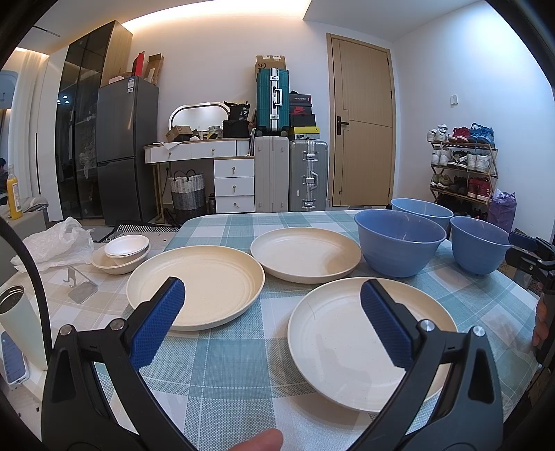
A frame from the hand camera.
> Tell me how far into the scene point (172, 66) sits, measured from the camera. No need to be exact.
~2.17 meters
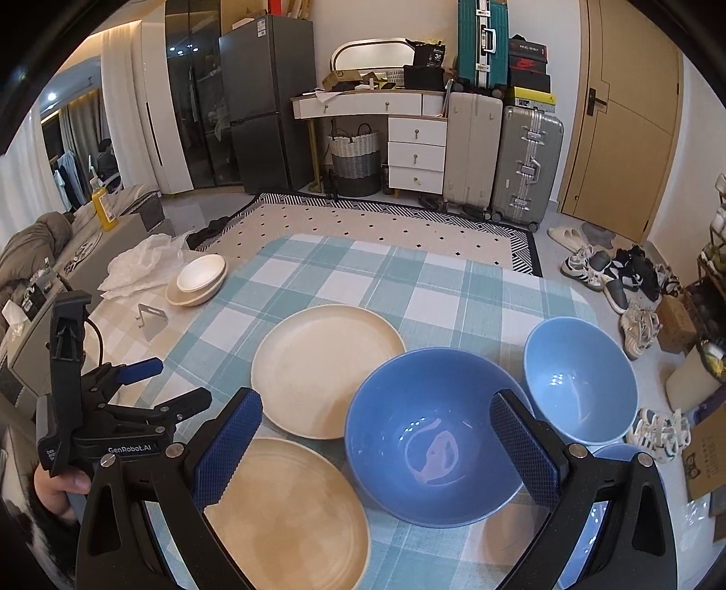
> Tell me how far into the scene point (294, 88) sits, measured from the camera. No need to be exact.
~1.58 meters
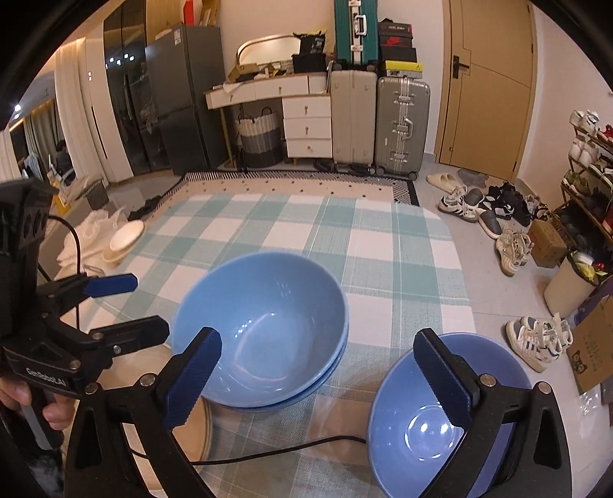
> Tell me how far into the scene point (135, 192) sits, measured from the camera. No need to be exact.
~2.10 meters
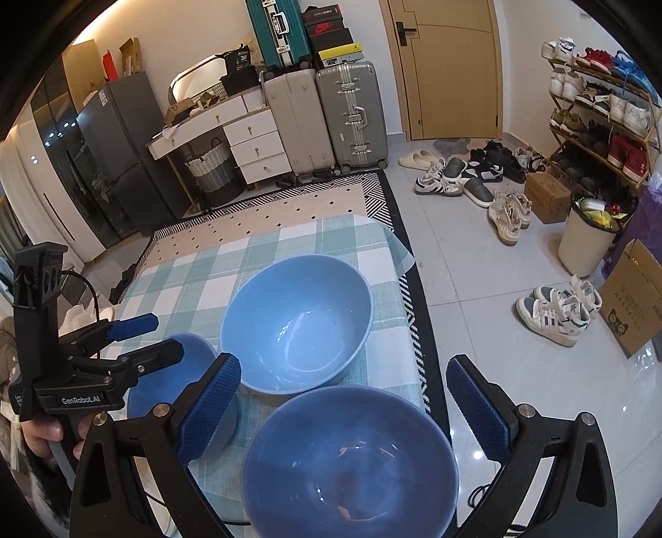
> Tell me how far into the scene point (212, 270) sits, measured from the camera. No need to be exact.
~0.53 meters
